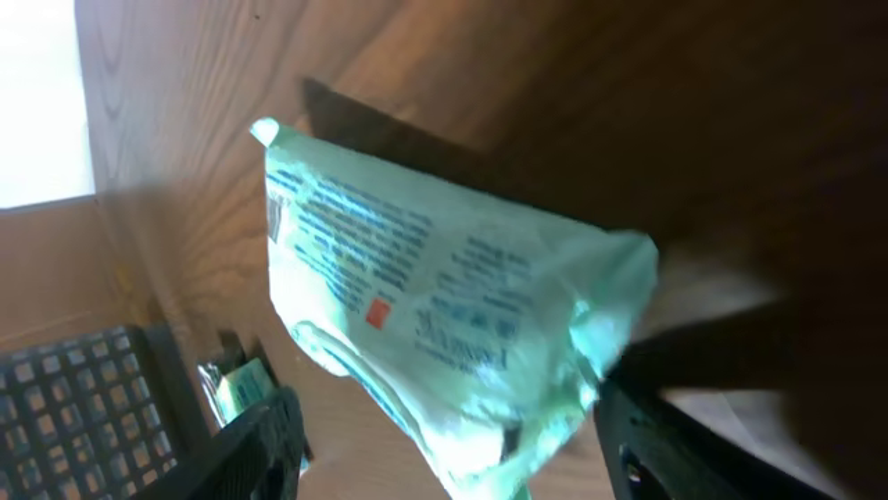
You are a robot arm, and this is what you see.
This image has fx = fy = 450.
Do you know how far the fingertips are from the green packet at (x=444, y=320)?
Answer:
Estimated at 23 mm.
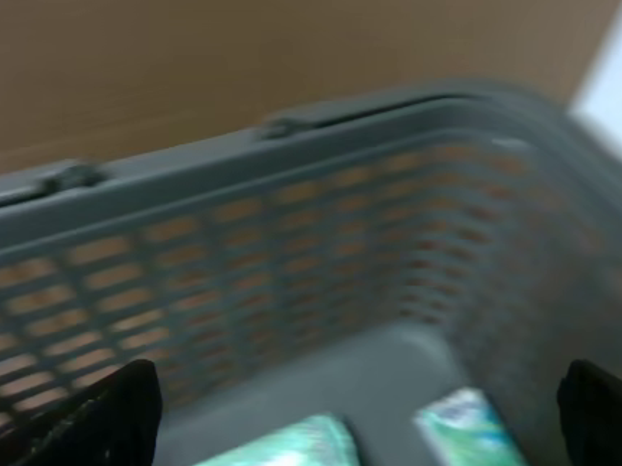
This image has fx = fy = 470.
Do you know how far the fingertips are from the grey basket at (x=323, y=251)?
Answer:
Estimated at 231 mm.
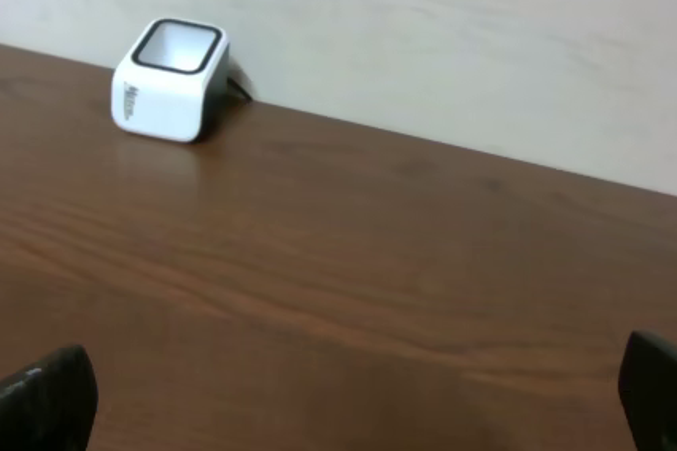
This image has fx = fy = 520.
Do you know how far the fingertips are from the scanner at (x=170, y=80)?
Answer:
Estimated at 444 mm.
